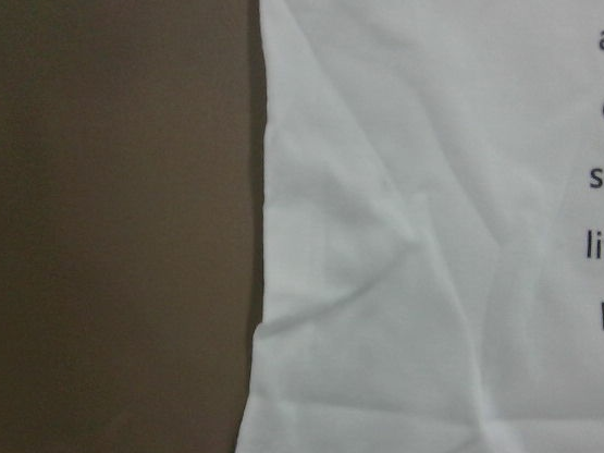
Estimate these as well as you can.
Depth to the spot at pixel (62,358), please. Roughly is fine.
15 centimeters
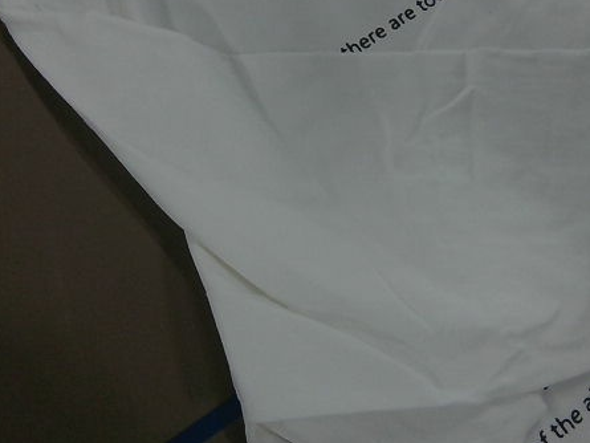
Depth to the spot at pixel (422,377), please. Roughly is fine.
29 centimeters
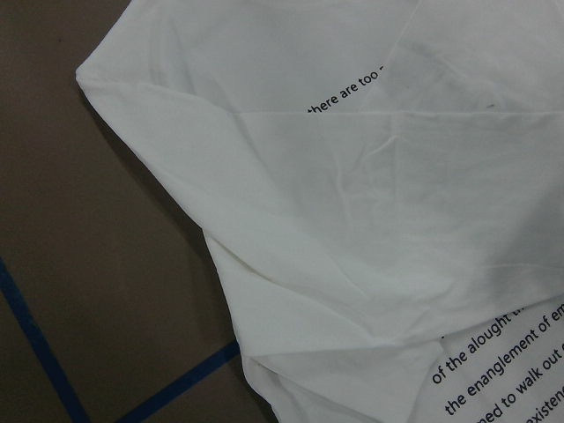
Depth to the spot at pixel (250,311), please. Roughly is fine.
29 centimeters
